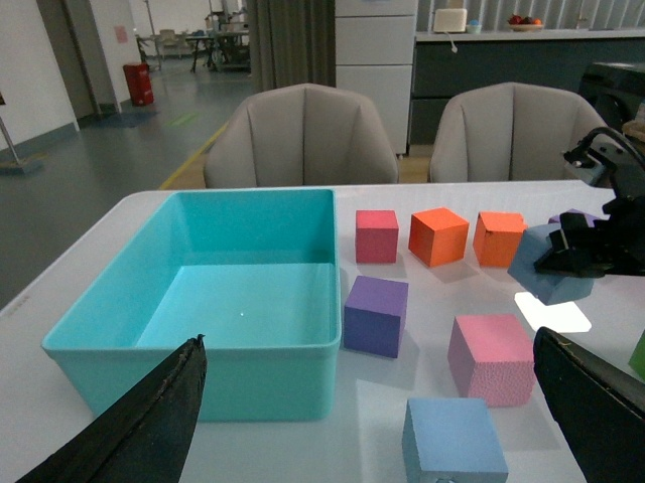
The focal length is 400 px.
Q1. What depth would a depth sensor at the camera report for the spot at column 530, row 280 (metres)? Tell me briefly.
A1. 0.431 m from the camera.

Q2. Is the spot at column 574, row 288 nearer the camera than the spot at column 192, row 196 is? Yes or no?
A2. yes

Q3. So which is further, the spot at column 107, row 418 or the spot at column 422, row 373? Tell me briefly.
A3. The more distant is the spot at column 422, row 373.

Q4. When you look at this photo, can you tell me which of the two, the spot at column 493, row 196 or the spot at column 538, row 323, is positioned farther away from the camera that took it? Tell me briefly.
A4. The spot at column 493, row 196, by depth.

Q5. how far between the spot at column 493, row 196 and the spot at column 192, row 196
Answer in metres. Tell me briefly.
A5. Roughly 0.578 m.

